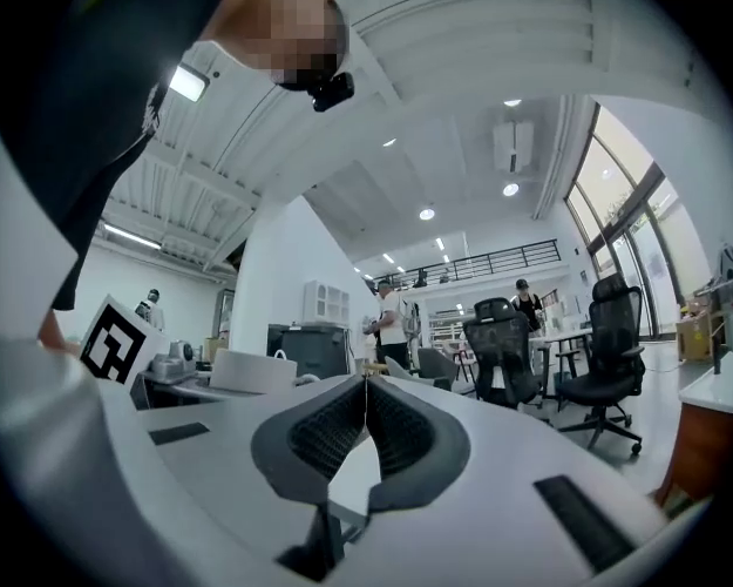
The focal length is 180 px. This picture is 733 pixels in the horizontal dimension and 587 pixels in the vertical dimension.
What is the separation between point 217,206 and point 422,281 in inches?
262.51

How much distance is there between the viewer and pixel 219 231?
2690 millimetres

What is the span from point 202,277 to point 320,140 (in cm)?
440.3

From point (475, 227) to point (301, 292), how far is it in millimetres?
6260

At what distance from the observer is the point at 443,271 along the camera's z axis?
21.543 feet

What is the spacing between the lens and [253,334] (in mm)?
1386

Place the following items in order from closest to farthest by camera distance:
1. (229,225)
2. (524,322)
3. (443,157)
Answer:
(524,322) → (229,225) → (443,157)

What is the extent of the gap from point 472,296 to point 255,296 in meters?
6.349

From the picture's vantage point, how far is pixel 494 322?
3.634 ft

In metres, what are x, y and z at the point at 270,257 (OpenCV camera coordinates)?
(-0.981, -0.362, 1.659)

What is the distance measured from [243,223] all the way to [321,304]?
1825 millimetres

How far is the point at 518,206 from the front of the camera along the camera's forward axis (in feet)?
14.809

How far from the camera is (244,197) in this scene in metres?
1.830

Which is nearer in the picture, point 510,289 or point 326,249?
point 326,249

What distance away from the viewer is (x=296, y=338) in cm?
149.3

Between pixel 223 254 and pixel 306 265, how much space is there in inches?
70.20

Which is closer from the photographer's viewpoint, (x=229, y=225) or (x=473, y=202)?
(x=229, y=225)

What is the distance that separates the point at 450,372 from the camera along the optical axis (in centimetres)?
128.2

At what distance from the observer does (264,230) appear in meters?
1.656

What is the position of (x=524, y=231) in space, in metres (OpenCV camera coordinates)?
(5.292, -2.032, 4.568)

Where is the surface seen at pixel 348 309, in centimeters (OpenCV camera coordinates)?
(-38.2, 34.4, 382.2)

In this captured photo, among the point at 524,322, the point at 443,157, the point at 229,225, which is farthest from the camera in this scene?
the point at 443,157

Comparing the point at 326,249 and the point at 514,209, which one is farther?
the point at 514,209
